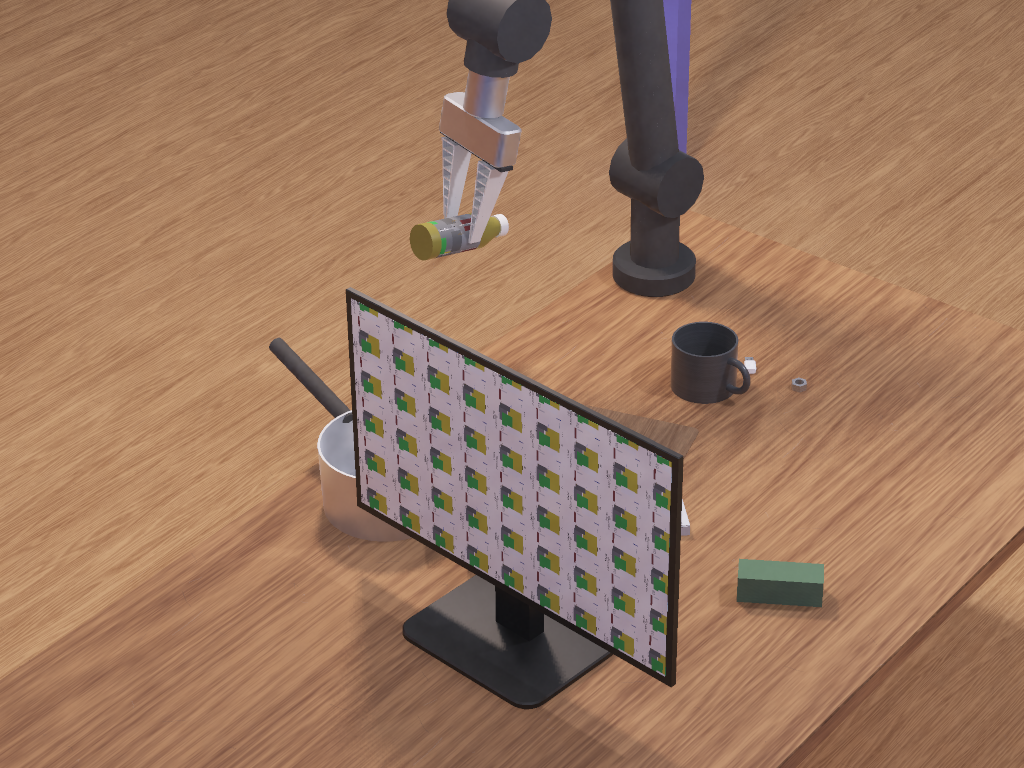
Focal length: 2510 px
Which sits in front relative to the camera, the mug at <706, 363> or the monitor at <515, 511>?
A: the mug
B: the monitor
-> B
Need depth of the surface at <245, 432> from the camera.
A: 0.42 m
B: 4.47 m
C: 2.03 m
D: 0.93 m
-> B
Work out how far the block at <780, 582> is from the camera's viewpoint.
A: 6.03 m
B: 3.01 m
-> B
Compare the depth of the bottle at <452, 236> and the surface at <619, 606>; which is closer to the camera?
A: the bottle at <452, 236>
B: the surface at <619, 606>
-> B
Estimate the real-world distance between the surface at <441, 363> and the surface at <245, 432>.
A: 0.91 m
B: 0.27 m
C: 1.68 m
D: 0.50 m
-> C
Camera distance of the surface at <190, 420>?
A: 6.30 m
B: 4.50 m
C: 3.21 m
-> B
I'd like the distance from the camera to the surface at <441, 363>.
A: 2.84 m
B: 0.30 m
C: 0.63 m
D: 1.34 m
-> A
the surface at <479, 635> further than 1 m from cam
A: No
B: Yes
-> B
